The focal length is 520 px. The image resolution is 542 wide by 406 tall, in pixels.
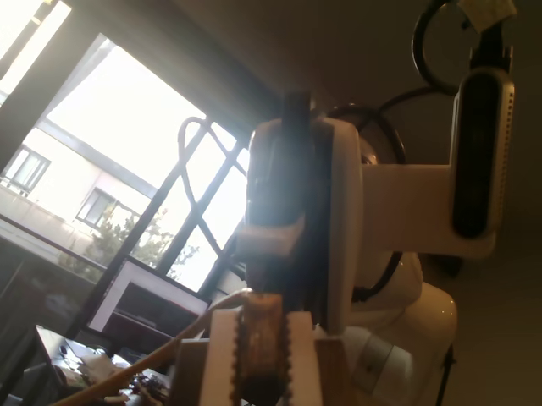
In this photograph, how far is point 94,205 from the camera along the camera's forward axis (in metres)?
2.889

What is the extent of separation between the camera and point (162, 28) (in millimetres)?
2307

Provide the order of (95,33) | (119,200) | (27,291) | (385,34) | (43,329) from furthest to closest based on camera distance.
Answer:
(119,200), (27,291), (95,33), (43,329), (385,34)

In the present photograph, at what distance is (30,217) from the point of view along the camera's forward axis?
2.763 meters

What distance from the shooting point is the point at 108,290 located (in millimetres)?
1944

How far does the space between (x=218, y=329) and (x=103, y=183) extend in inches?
115.09

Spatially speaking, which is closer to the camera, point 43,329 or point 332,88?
point 43,329

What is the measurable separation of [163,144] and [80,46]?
0.707 m

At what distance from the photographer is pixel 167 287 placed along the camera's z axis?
2.084m

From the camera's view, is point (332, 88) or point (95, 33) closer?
point (332, 88)

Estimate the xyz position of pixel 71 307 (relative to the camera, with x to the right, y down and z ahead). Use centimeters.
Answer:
(-107.4, 53.9, 278.8)

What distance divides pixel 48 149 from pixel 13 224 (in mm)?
432

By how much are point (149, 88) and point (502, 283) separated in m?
2.147

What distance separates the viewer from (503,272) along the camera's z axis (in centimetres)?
270.2

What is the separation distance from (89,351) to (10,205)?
44.73 inches

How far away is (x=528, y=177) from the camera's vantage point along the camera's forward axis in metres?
2.308

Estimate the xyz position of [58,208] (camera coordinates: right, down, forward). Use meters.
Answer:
(-1.155, 0.009, 2.819)

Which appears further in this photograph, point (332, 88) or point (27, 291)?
point (27, 291)

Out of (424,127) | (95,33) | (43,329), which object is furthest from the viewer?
(95,33)

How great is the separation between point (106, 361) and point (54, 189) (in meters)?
1.223

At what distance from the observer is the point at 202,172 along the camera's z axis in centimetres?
310.1

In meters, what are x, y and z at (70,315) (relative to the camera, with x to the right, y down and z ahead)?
(-1.076, 0.584, 2.784)

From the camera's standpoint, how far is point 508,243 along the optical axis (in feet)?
9.210
